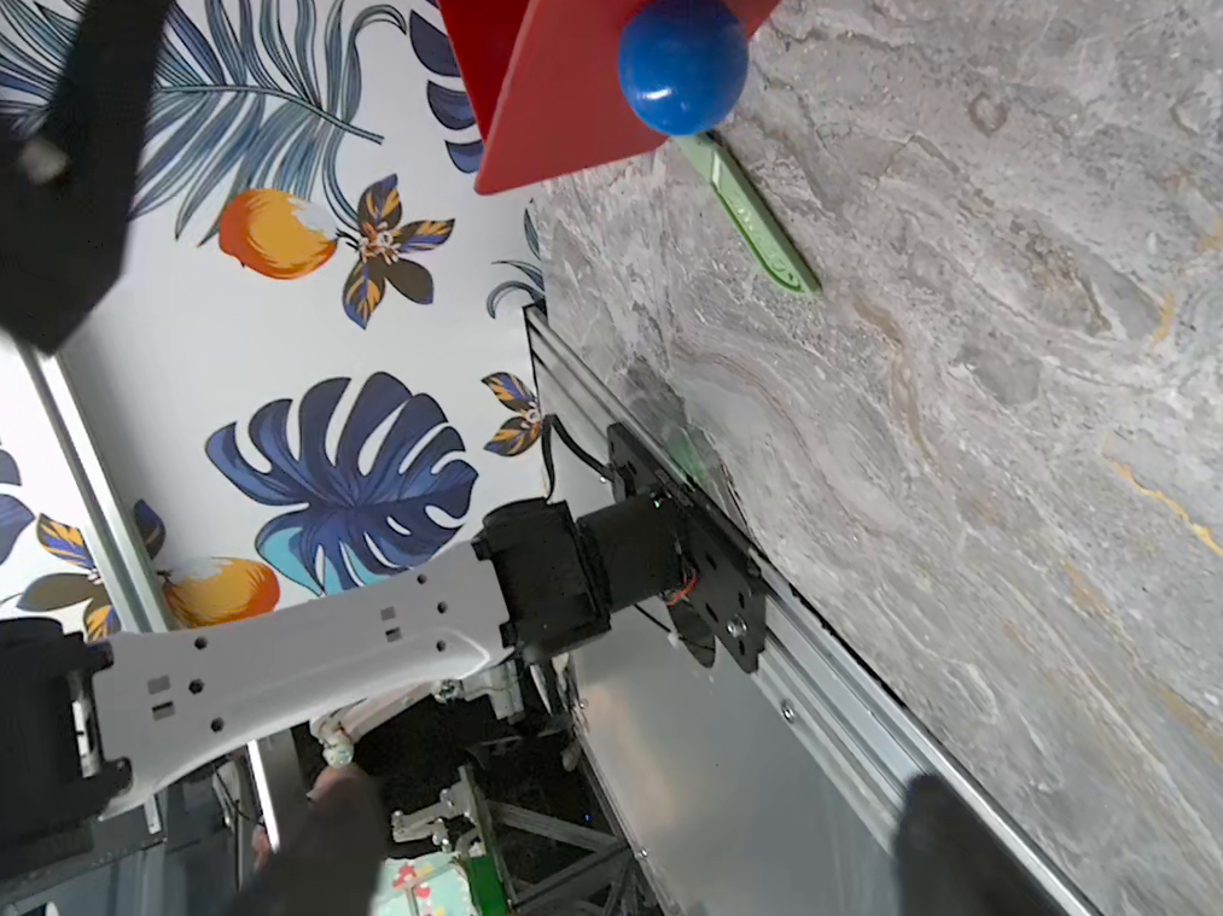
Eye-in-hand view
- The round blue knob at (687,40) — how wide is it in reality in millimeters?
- 30 mm
